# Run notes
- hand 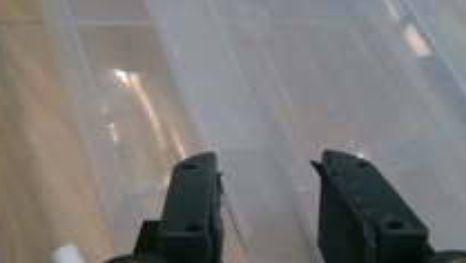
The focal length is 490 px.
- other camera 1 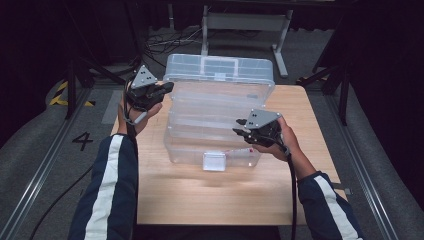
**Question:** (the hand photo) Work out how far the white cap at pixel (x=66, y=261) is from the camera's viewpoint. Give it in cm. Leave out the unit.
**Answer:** 22.8

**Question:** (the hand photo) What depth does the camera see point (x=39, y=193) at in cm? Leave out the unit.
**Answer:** 25.4

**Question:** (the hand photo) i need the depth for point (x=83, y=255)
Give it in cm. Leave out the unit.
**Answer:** 24.5

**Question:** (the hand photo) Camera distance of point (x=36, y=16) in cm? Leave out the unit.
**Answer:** 32.1

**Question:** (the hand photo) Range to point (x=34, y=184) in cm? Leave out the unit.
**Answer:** 25.5

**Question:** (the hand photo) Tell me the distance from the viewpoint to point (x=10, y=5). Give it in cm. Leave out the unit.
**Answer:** 31.7

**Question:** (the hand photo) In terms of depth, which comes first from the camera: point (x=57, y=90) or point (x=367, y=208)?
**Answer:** point (x=367, y=208)

